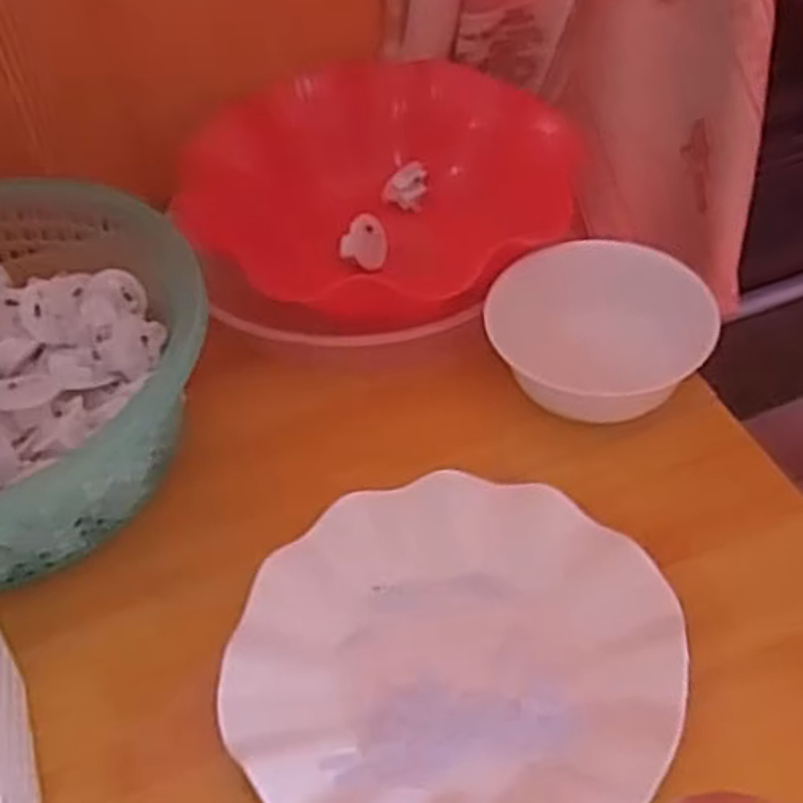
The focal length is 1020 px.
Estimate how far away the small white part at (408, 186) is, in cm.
65.6
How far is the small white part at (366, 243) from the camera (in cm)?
61.5
